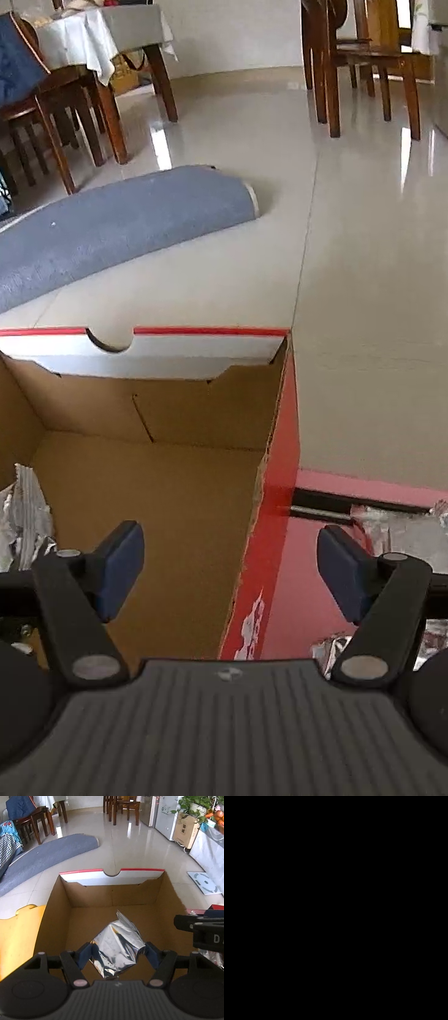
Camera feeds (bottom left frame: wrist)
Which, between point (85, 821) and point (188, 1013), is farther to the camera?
point (85, 821)

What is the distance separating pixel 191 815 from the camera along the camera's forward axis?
83.0cm

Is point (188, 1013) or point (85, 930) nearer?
point (188, 1013)

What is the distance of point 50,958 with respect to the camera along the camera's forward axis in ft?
0.285

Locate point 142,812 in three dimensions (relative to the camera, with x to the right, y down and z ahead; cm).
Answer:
(52.7, -178.2, 185.1)

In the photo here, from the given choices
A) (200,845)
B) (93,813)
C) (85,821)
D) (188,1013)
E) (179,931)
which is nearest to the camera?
(188,1013)

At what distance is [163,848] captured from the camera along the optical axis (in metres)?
1.178

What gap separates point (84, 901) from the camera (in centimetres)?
32.6

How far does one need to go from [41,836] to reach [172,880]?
6.522ft

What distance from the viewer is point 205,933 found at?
7.5 centimetres

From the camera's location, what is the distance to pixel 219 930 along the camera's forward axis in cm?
6.2

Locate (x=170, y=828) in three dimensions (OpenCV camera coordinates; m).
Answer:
(0.686, -0.979, 1.214)

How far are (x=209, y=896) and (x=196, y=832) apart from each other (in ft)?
2.278

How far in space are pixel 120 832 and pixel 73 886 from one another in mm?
1522

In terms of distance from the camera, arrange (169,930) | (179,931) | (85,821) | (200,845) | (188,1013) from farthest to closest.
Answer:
(85,821) > (200,845) > (169,930) > (179,931) > (188,1013)

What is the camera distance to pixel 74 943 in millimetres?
281

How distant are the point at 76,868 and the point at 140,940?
2.996 ft

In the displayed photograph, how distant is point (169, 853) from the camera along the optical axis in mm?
1108

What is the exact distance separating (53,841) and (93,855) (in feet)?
1.668

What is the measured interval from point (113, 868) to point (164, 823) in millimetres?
1155

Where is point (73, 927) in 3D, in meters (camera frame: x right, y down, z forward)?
(-0.098, 0.048, 0.308)

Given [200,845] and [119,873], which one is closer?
[119,873]

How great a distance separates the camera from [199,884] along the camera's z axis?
2.621ft
